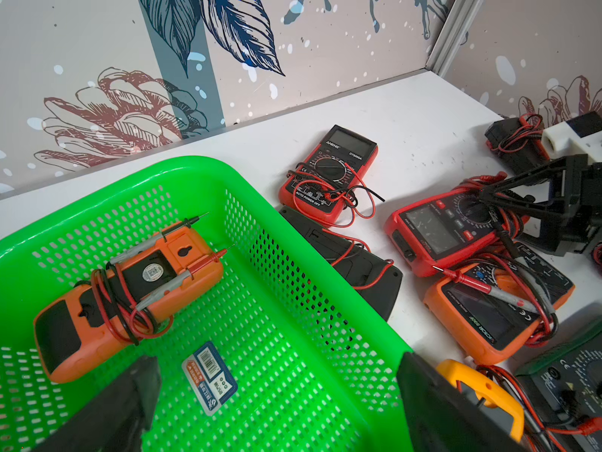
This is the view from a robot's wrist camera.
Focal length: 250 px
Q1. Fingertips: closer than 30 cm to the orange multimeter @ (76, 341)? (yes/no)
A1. yes

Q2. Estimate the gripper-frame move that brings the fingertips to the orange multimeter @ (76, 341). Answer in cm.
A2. left 17.8, down 10.1, forward 9.2

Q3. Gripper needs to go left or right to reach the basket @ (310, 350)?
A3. right

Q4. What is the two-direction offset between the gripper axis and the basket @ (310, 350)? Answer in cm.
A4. right 3.3, down 14.5

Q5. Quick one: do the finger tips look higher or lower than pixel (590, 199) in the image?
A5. lower

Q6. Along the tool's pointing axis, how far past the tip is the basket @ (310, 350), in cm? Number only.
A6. 11.7

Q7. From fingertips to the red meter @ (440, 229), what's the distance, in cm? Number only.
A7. 29.2

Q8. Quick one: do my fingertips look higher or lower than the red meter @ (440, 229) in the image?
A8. lower

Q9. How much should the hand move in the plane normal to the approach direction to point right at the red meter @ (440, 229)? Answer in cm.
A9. right 19.6, down 6.0

